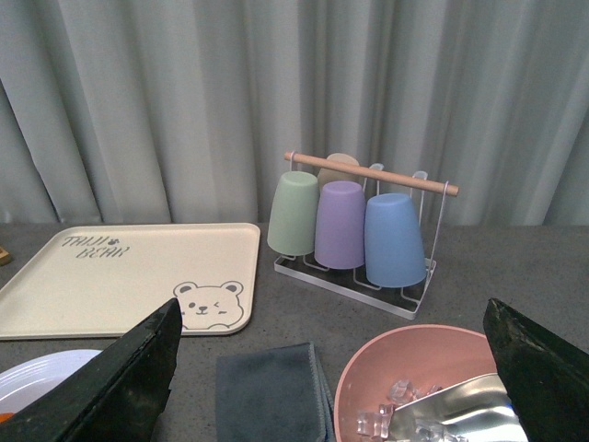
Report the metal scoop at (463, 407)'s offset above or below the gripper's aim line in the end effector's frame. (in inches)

Down: 8.8 inches

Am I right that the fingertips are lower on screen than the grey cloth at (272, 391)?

Nope

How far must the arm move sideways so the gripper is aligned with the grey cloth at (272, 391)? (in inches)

Left: 1.3 inches

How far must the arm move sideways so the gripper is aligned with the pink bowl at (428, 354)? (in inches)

Right: 5.0 inches

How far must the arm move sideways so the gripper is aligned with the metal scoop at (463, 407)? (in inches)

Right: 5.4 inches

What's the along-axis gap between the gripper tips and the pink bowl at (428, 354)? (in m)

0.178 metres

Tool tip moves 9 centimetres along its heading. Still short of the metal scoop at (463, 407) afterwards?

Yep

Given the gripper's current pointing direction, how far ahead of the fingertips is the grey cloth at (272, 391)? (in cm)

17.9 centimetres

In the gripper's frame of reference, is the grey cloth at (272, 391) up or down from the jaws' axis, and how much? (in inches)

Down: 11.4 inches

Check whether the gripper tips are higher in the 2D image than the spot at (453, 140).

Nope

